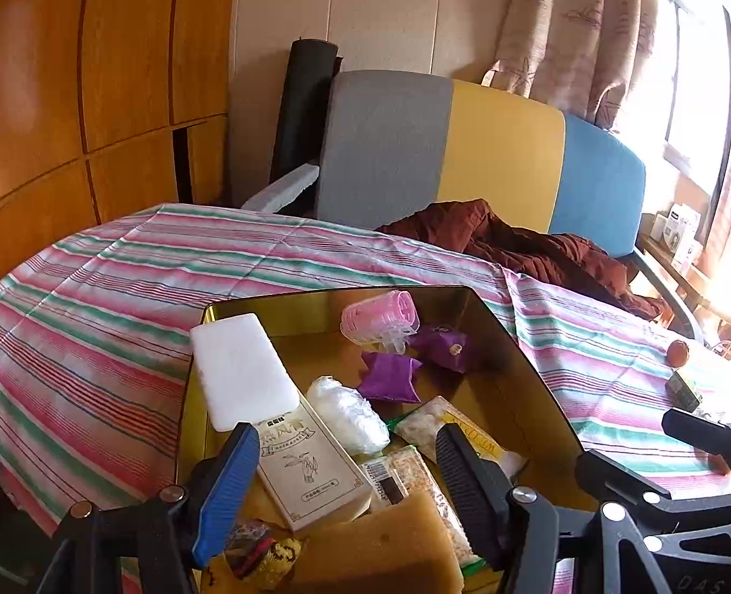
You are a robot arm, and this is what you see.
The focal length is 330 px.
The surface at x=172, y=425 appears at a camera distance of 9 in.
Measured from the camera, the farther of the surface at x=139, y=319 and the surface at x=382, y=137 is the surface at x=382, y=137.
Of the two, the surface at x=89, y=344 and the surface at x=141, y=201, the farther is the surface at x=141, y=201.
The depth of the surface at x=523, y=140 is 34 in.
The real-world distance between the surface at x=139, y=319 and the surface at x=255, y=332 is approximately 9 in.
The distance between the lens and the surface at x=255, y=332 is 9 in.
